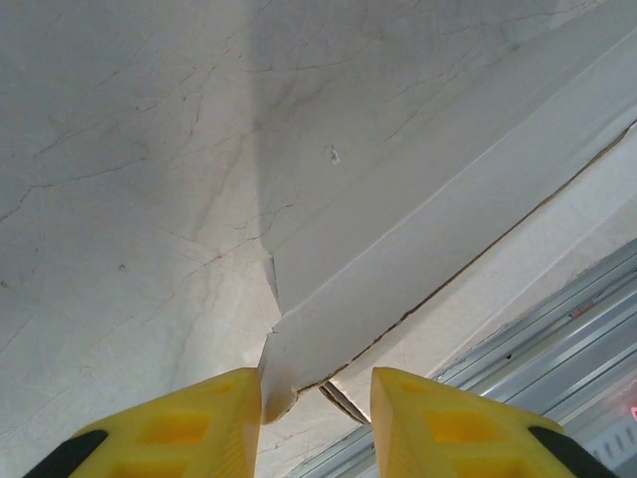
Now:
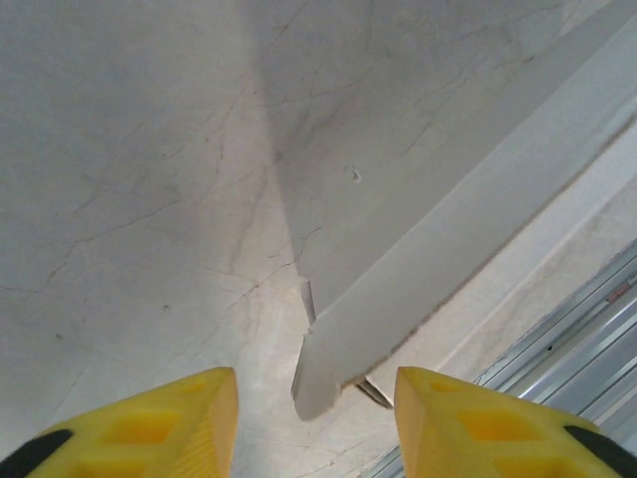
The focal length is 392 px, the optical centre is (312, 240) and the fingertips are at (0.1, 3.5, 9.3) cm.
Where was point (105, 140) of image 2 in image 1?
[75, 84]
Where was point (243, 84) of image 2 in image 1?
[228, 45]
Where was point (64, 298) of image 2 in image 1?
[13, 244]
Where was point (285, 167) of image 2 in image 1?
[262, 138]
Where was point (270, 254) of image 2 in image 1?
[236, 225]
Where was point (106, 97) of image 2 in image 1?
[82, 38]
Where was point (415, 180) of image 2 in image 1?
[393, 169]
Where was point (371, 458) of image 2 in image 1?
[317, 446]
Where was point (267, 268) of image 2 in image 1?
[232, 239]
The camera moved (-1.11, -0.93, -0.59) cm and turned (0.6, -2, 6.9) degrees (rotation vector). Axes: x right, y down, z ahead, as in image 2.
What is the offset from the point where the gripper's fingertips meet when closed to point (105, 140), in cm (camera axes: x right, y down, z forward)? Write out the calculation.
Same point in image 1: (75, 84)
Lens distortion: small
Without the rotation = (75, 84) rotated by (-0.6, 2, -6.9) degrees = (78, 120)
Parallax in x = 78 - 105 = -27 px
Pixels from centre = 78 - 312 = -234 px
Depth = (focal length * move right - pixels from centre * move ahead) / parallax = (392 * (-1.11) - (-234) * (-0.59)) / (-27) = (-435.12 - 138.06) / (-27) = -573.18 / (-27) = 21.2 cm
Right of the camera ~ -11.4 cm
Down from the camera ~ -5.4 cm
Offset = (right, down, depth) - fingertips = (-11.4, -5.4, 21.2) - (0.1, 3.5, 9.3) = (-11.5, -8.9, 11.9) cm
Would closing now pinch that exact spot? no
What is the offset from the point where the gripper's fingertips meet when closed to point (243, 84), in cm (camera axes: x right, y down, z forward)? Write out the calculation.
Same point in image 1: (228, 45)
Lens distortion: small
Without the rotation = (228, 45) rotated by (-0.6, 2, -6.9) degrees = (220, 62)
Parallax in x = 220 - 243 = -23 px
Pixels from centre = 220 - 312 = -92 px
Depth = (focal length * move right - pixels from centre * move ahead) / parallax = (392 * (-1.11) - (-92) * (-0.59)) / (-23) = (-435.12 - 54.28) / (-23) = -489.4 / (-23) = 21.3 cm
Right of the camera = (x - centre x) * depth / focal length = (243 - 312) * 21.3 / 392 = -3.7 cm
Down from the camera = (y - centre y) * depth / focal length = (84 - 240) * 21.3 / 392 = -8.5 cm
Offset = (right, down, depth) - fingertips = (-3.7, -8.5, 21.3) - (0.1, 3.5, 9.3) = (-3.8, -12.0, 12.0) cm
Would closing now pinch that exact spot? no
